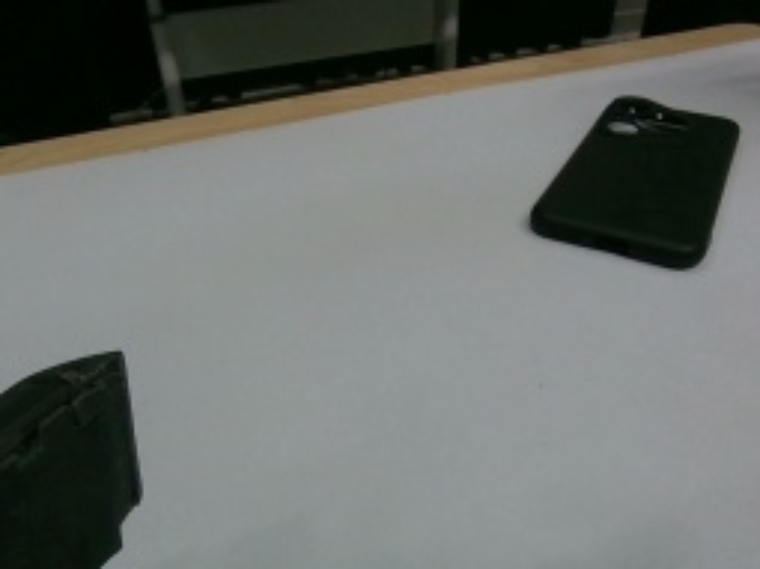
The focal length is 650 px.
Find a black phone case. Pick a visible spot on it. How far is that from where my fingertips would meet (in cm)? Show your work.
Where the fingertips would meet: pixel (448, 401), depth ≈ 11.4 cm
Black phone case: pixel (633, 198), depth ≈ 30.5 cm
Forward = object depth − fingertip depth = 30.5 − 11.4 = 19.1 cm
Right of the fingertips ≈ 10.4 cm
Down from the fingertips ≈ -8.3 cm
Total distance = √(forward² + right² + down²) = √(19.1² + 10.4² + (-8.3)²) = 23.3 cm
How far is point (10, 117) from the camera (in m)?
1.636
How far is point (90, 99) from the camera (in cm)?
150.6
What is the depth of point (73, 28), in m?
1.393
